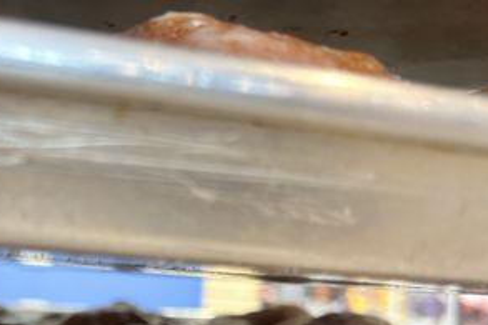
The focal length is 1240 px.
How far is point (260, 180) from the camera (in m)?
0.303
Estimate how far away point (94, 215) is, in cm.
30.0
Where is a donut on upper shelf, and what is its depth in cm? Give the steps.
Location: (250, 42)
Edge pixels: (130, 29), (387, 72)
Apparent span = √((387 − 130)² + (72 − 29)²) = 261 px
True span ≈ 6.8 cm
Depth = focal length × true span / apparent span = 1240 × 6.8 / 261 = 32.3 cm
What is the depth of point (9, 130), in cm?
29.6
